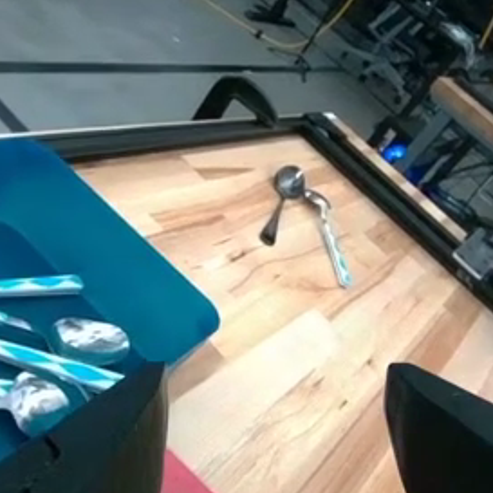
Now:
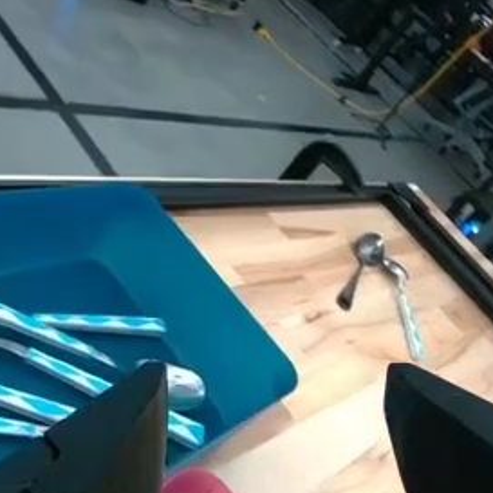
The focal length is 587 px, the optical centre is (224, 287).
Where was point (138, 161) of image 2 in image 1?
[49, 115]
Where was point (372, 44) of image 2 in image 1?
out of view
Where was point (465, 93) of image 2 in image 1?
[379, 17]
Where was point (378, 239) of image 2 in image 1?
[297, 171]
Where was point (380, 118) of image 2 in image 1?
[297, 50]
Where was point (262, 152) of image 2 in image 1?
[181, 95]
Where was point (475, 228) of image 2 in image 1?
[399, 152]
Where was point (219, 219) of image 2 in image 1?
[128, 167]
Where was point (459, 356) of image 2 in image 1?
[386, 278]
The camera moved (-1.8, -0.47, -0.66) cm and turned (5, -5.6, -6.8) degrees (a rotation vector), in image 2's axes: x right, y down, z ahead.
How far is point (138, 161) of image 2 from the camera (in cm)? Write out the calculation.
In image 1: (49, 115)
Lens distortion: small
Corrected for the turn = (49, 115) rotated by (-5, 5.6, 6.8) degrees = (130, 157)
Disparity in x = 130 - 138 = -8 px, too small to triangulate
Estimated depth ≈ 228.7 cm
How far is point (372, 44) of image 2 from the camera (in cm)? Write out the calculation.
In image 1: out of view, so can't triangulate
Estimated depth ≈ 505.2 cm
